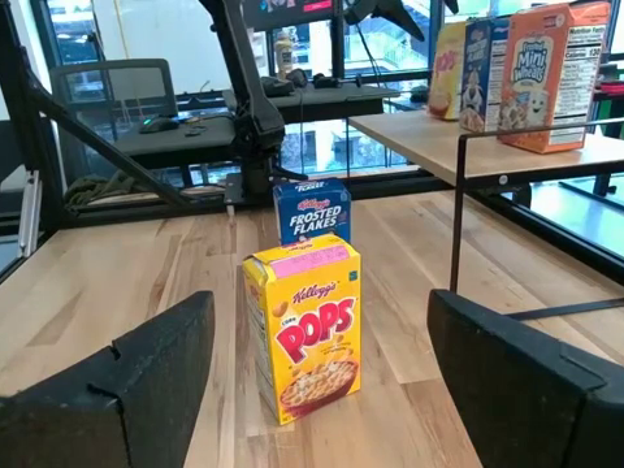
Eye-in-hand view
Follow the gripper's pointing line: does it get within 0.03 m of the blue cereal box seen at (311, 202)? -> No.
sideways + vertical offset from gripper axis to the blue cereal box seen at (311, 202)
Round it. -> Right by 0.01 m, then down by 0.06 m.
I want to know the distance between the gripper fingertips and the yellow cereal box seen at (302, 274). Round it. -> 0.16 m.
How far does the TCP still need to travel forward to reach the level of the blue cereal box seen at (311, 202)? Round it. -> 0.31 m.
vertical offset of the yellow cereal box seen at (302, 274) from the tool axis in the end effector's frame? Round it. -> Down by 0.06 m.
